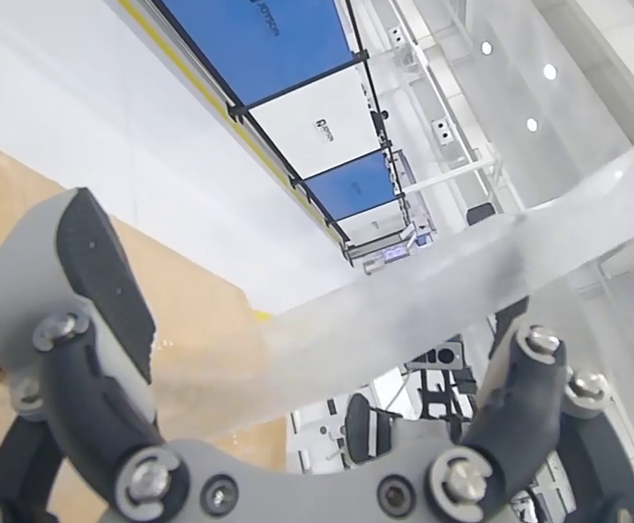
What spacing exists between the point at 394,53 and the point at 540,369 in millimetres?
7276

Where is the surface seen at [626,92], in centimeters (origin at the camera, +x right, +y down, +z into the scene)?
(357.3, -192.6, 456.5)

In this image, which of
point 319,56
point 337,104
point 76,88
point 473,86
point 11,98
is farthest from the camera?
point 473,86

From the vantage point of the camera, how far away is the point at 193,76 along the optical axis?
252.8 cm

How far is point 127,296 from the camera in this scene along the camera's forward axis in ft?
0.334

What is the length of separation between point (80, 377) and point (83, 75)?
6.096ft

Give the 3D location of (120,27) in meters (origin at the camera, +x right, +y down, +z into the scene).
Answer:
(-0.958, -1.127, 1.863)

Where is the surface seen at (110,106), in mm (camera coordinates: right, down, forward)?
(-860, -640, 1648)

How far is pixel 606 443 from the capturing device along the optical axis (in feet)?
0.263

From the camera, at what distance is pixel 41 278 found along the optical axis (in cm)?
8.3

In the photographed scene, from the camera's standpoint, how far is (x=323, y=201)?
447.9cm

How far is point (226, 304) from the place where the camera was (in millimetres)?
406

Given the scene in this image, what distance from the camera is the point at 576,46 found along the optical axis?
16.024 ft

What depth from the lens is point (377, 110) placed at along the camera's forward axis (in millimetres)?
3396

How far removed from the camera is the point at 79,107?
1.467 m

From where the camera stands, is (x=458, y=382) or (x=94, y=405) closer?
(x=94, y=405)

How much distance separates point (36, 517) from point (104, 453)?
0.023m

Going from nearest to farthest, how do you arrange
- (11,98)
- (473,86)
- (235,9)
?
1. (11,98)
2. (235,9)
3. (473,86)

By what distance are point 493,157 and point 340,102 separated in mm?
4211

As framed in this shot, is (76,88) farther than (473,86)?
No

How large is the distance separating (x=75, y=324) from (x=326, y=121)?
11.459 feet

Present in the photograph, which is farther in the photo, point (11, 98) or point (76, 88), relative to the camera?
point (76, 88)

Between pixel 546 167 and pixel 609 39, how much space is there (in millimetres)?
2094
